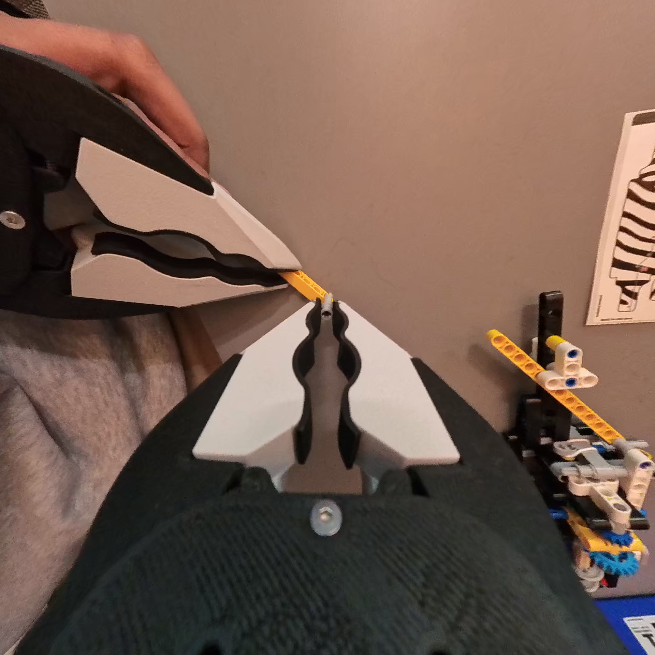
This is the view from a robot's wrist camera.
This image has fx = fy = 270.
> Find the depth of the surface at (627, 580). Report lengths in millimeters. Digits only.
224
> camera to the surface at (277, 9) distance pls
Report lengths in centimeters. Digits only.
13.2
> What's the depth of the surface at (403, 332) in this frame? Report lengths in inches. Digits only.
7.0
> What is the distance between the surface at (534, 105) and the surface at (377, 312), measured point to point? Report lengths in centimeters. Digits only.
12.7
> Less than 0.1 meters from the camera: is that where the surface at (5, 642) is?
No
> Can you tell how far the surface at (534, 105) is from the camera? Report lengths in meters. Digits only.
0.133
